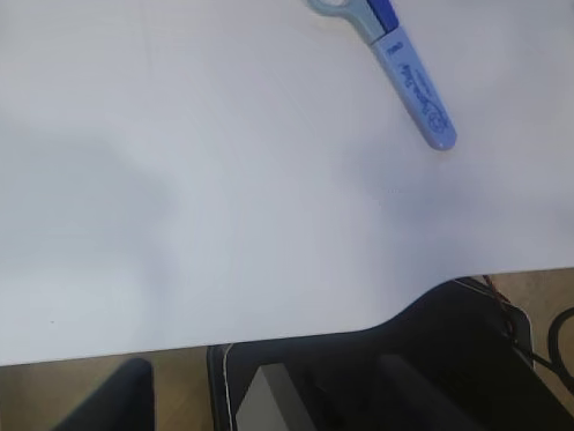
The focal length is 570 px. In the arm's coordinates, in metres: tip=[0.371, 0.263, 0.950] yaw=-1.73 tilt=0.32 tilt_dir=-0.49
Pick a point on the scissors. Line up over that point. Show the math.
Scissors: pixel (365, 8)
Going straight down, the gripper lands at: (221, 284)
Gap right in the picture: about 0.074 m
Gap up in the picture: about 0.145 m
Picture right, in the arm's axes = (cos(yaw), sin(yaw)) = (cos(-1.73), sin(-1.73)) = (-0.159, -0.987)
Picture up, in the arm's axes = (-sin(yaw), cos(yaw)) = (0.987, -0.159)
Move = gap right * picture right + gap up * picture up = 0.074 * (-0.159, -0.987) + 0.145 * (0.987, -0.159) = (0.131, -0.096) m
New position = tip + move = (0.371, 0.263) + (0.131, -0.096) = (0.502, 0.167) m
Distance to move = sqrt(0.131^2 + (-0.096)^2) = 0.162 m
Lined up already (within 0.02 m)? 0.162 >= 0.02, so no
